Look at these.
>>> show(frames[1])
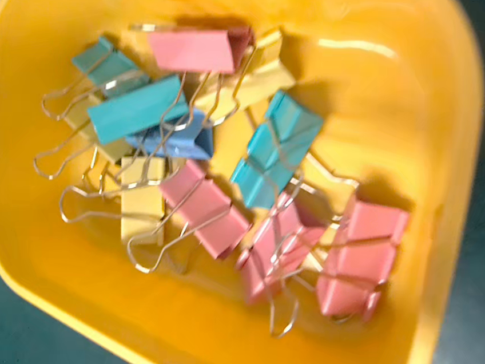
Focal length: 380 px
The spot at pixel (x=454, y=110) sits 12 centimeters from the camera.
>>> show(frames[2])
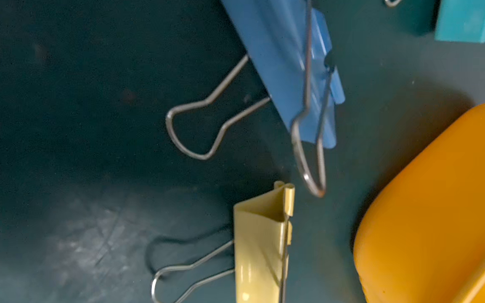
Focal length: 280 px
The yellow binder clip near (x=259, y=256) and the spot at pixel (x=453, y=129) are 14 centimeters apart.
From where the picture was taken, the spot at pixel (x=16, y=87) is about 7 centimeters away.
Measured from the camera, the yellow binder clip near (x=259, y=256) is 10 centimeters away.
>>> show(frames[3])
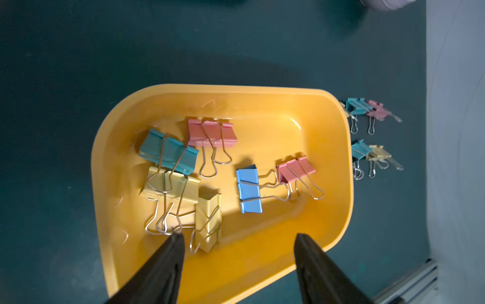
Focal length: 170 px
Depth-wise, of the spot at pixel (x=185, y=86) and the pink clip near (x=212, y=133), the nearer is the spot at pixel (x=185, y=86).
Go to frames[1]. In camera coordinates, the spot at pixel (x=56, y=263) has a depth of 23 centimeters.
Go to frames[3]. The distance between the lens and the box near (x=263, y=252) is 17 centimeters.
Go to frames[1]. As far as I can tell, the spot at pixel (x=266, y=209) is 20 centimeters from the camera.
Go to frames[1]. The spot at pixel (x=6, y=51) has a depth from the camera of 21 centimeters.
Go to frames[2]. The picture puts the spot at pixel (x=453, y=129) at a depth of 15 centimeters.
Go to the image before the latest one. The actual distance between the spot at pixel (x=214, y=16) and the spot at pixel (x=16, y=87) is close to 5 centimeters.
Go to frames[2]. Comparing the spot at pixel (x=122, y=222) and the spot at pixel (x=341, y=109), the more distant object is the spot at pixel (x=341, y=109).
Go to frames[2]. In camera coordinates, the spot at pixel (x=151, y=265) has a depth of 10 centimeters.
